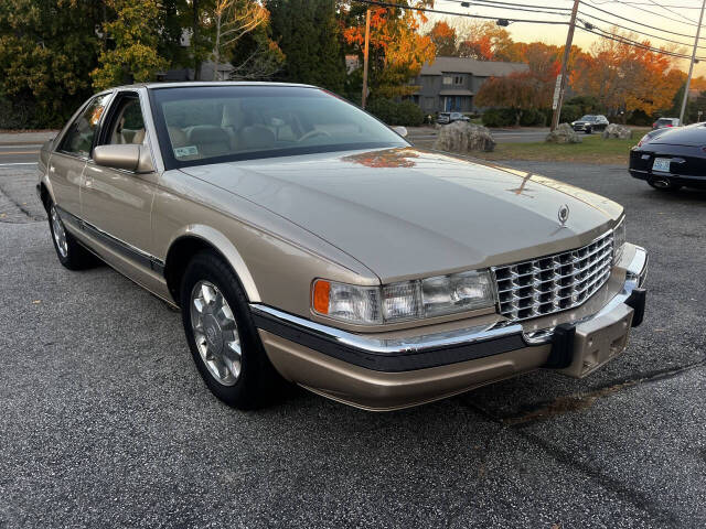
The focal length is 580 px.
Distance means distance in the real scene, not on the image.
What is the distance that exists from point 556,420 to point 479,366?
0.84 m

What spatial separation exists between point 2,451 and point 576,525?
2.28m

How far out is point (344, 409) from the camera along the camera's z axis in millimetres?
2756

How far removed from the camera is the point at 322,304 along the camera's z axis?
2074mm

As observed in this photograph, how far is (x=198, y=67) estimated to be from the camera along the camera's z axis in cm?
3006

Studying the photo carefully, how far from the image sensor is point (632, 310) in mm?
2510

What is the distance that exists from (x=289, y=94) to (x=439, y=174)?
1.39 metres

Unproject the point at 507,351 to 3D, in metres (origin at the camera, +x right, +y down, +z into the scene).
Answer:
(0.56, 0.31, 2.10)

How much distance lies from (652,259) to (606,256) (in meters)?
3.06

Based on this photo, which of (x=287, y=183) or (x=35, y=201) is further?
(x=35, y=201)

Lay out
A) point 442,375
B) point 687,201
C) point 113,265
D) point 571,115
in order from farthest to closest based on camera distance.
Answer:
1. point 571,115
2. point 687,201
3. point 113,265
4. point 442,375

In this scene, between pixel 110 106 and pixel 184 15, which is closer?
pixel 110 106

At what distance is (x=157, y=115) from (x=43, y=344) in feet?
5.05

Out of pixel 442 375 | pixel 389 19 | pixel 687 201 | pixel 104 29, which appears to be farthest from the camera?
pixel 389 19

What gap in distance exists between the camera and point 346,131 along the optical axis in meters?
3.66

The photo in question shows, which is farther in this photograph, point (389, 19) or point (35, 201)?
point (389, 19)

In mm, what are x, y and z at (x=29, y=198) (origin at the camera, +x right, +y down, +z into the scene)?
(-4772, -967, 8547)

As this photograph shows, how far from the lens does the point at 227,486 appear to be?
2.20m

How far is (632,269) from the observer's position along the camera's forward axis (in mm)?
2879

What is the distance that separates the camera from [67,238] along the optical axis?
4.74m

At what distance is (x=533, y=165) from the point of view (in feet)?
44.3

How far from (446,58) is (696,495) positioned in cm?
6935

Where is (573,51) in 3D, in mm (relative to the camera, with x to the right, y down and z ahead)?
(23022, -22329, 60656)
